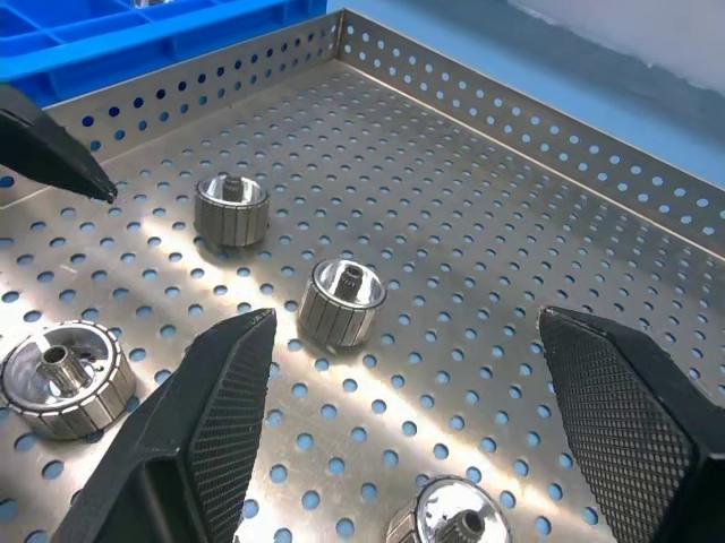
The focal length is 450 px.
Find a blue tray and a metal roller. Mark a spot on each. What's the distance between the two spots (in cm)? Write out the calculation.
Blue tray: pixel (57, 68), depth ≈ 22.9 cm
Metal roller: pixel (66, 378), depth ≈ 15.6 cm
Gap in the image plane ≈ 15.3 cm
Depth gap = 22.9 − 15.6 = 7.3 cm
Total distance = √(gap in the image plane² + depth gap²) = √(15.3² + 7.3²) = 17.0 cm
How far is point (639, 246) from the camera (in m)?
0.336
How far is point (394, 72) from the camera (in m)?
0.408
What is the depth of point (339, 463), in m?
0.185
